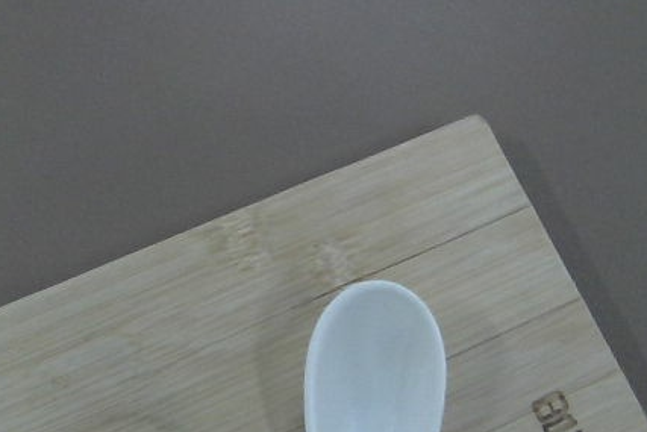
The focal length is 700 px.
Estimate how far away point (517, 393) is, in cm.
20.0
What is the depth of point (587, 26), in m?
0.248
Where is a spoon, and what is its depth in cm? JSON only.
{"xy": [375, 361], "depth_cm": 18.5}
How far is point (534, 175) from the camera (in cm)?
23.2
